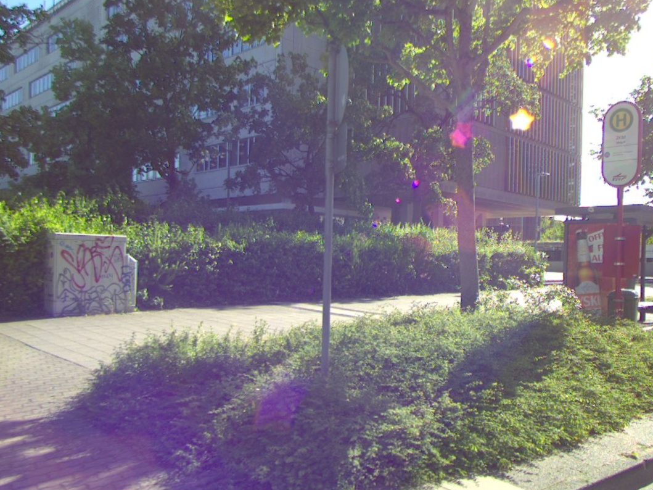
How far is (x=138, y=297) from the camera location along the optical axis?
13017 mm

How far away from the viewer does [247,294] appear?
1508cm

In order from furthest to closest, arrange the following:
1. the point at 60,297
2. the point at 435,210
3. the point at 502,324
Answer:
the point at 435,210 > the point at 60,297 > the point at 502,324

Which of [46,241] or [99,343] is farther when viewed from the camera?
[46,241]

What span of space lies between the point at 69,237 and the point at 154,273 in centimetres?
215

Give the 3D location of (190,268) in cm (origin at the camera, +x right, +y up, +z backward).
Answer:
(-309, -51, -1395)

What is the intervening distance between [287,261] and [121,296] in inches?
191

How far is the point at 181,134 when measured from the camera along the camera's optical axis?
20.5 m

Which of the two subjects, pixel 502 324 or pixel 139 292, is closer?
pixel 502 324

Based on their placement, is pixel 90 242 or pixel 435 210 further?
pixel 435 210

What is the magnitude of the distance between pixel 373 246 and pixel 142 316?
852cm

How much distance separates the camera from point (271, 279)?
15866 millimetres

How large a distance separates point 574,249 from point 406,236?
338 inches

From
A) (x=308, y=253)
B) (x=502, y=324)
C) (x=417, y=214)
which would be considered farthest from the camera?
(x=417, y=214)

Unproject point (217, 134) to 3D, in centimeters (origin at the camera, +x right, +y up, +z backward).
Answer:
(-350, 340, -1974)

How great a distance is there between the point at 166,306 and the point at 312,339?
319 inches

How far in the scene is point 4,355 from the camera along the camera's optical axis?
24.7 feet

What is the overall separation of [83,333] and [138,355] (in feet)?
14.4

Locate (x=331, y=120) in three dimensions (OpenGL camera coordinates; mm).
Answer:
(39, 918, -4731)

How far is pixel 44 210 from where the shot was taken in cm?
1189

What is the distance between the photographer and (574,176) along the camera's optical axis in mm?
46577

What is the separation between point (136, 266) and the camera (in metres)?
12.5

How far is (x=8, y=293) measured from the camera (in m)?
11.2
